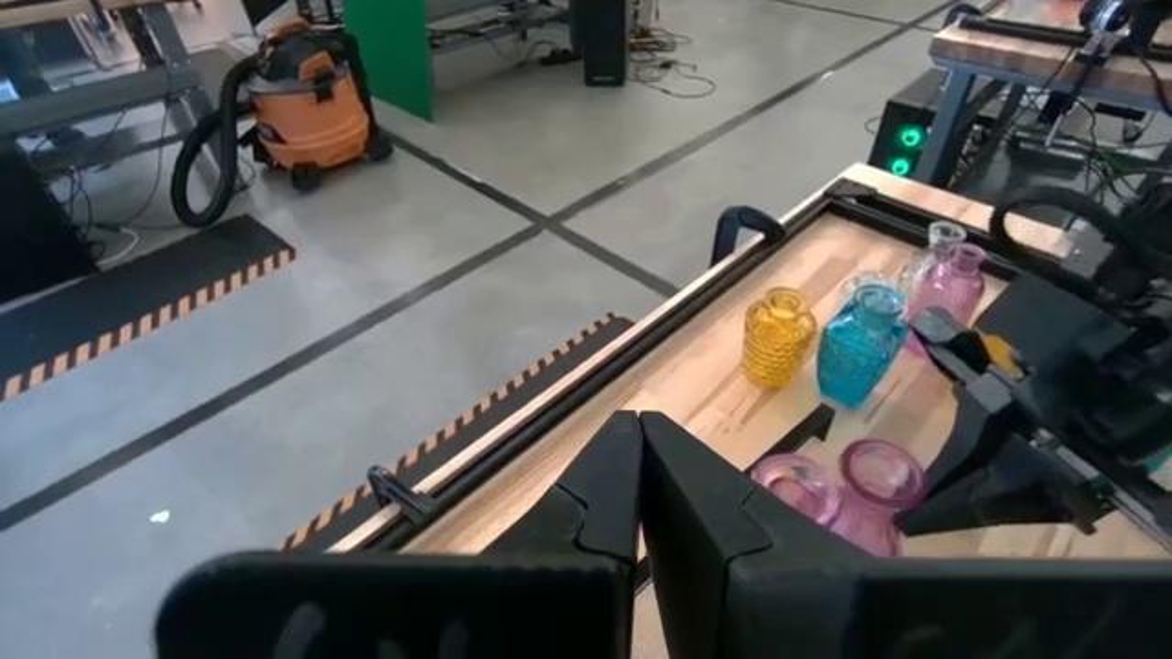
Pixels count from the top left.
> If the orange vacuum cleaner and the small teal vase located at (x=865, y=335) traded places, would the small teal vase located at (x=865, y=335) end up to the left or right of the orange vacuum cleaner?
left
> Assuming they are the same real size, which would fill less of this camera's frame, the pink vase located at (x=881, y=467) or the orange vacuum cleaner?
the orange vacuum cleaner
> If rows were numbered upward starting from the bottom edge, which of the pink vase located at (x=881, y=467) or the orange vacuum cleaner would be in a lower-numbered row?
the pink vase
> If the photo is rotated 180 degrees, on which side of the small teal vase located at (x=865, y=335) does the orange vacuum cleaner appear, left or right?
right
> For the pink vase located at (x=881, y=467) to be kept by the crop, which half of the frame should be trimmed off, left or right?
left
